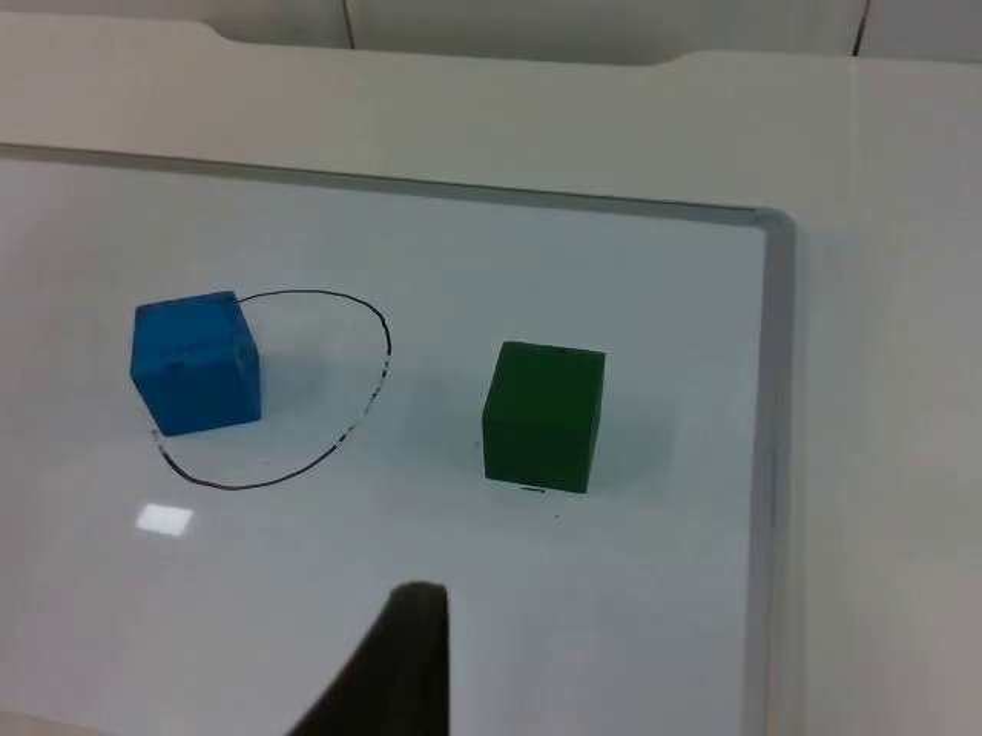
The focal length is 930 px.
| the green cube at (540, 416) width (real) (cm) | 5.1 |
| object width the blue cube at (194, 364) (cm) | 6.4 |
